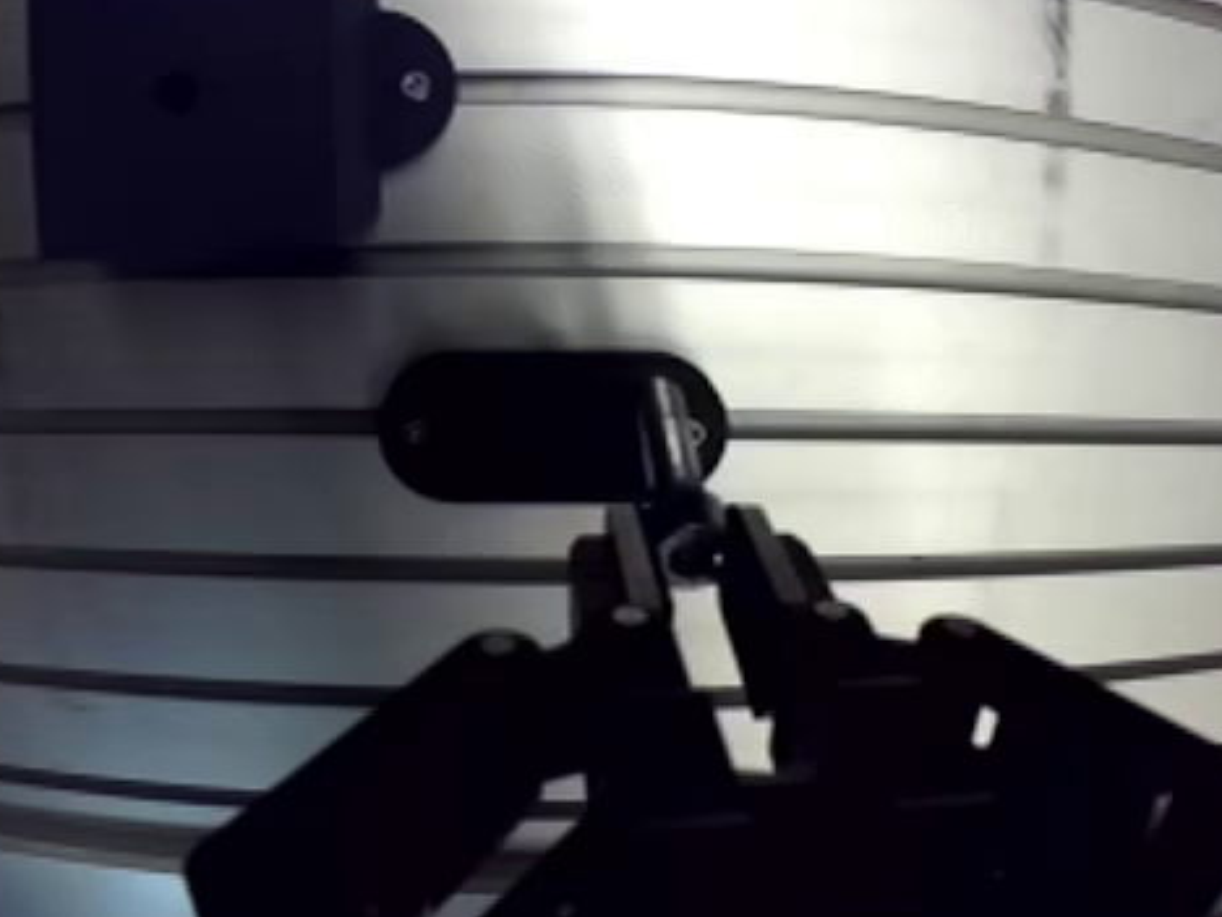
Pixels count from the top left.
To pick up the black oval holder seen at [505, 427], how wide is it across? Give it in millimetres. Leave out the unit.
45

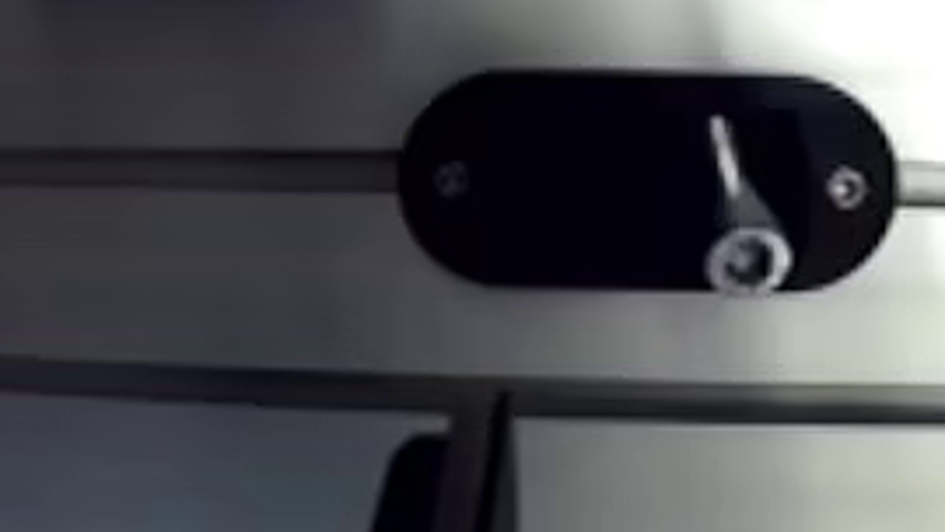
To pick up the black oval plate seen at [561, 180], how wide is it across? Give it in millimetres. Leave out the unit.
45

